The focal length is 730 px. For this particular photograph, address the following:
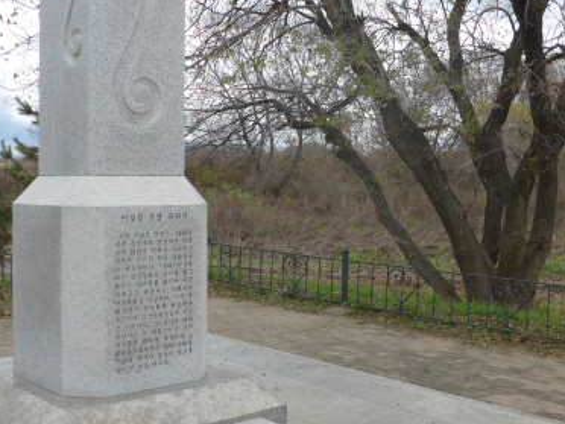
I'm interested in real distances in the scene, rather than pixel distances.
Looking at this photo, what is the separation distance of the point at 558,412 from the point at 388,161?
10420 mm

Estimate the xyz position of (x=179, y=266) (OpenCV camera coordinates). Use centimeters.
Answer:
(-64, 34, 453)

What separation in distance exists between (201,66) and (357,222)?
1264 centimetres

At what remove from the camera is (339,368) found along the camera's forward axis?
22.4 ft

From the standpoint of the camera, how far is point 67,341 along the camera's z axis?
4.14 m

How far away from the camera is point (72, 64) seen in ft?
14.1

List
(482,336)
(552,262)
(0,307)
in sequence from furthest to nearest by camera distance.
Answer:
(552,262) > (0,307) > (482,336)

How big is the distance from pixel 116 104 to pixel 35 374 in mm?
1706

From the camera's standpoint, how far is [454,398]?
5.81 meters

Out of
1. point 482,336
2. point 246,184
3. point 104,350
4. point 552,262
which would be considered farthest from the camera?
point 246,184

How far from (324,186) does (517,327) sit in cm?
1415

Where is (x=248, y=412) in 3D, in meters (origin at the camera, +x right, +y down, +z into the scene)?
(-0.21, 1.23, 4.54)

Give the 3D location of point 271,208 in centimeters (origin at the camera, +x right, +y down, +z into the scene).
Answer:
(-35, -10, 2203)

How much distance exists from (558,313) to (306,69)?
528cm

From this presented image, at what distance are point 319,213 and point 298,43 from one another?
45.4ft

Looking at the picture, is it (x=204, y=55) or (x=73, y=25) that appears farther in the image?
(x=204, y=55)

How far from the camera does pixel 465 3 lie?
32.4 ft

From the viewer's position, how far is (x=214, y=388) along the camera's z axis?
458 centimetres

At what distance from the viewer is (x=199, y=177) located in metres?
18.3

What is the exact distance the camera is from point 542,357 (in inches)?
323

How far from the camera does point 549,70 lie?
1204cm

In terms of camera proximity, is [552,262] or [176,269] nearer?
[176,269]

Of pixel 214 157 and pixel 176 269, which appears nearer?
pixel 176 269
